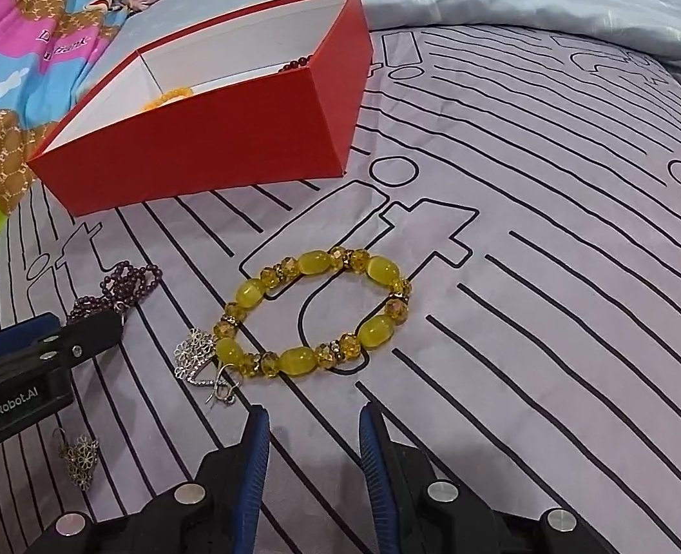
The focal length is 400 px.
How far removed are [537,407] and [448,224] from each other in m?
0.088

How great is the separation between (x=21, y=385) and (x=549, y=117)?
28.8 cm

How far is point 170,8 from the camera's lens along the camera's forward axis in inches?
22.12

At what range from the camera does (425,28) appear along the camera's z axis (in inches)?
12.42

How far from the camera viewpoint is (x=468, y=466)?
0.116 meters

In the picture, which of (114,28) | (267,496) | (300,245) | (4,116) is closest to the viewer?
(267,496)

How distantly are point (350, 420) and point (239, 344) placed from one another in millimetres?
59

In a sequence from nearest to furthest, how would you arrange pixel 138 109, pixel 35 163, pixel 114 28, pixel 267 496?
pixel 267 496 < pixel 35 163 < pixel 138 109 < pixel 114 28

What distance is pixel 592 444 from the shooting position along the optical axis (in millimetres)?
107

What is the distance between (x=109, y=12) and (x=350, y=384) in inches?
35.68

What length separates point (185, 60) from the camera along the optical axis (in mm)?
331

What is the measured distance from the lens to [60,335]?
13.7cm

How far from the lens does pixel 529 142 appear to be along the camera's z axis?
0.641 feet

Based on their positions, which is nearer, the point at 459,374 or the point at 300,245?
the point at 459,374

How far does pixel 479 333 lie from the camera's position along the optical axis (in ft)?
0.465

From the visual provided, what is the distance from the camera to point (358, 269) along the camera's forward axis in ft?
0.558

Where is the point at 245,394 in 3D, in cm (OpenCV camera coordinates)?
(-3.8, 4.6, 15.0)

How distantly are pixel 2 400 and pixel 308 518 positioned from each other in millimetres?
112

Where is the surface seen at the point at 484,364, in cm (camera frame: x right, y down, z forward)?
(5.2, 3.0, 13.4)

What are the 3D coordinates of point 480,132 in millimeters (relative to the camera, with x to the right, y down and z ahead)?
(80, -83, 207)

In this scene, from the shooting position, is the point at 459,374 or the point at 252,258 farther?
the point at 252,258

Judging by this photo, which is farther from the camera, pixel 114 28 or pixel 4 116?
pixel 114 28

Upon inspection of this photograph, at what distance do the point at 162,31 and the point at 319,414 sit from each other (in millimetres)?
550
